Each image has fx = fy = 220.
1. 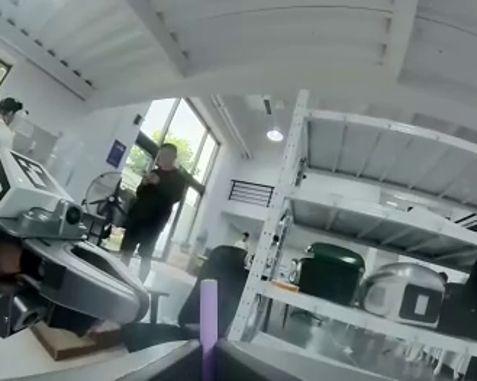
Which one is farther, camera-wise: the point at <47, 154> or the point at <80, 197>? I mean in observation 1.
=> the point at <80, 197>
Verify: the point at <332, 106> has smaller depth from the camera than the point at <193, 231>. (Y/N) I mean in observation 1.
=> Y
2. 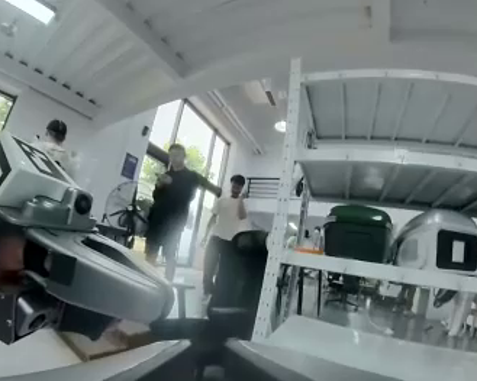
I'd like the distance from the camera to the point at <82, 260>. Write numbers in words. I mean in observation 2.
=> ten centimetres
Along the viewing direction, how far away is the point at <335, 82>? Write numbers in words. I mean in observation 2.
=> ninety-six centimetres
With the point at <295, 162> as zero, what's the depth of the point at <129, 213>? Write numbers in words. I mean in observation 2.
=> two hundred twenty-six centimetres
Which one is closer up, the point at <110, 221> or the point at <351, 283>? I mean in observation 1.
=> the point at <351, 283>
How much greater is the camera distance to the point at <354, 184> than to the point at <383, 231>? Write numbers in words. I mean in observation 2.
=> twenty-six centimetres
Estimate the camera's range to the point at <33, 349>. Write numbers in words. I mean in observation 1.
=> eighty-six centimetres
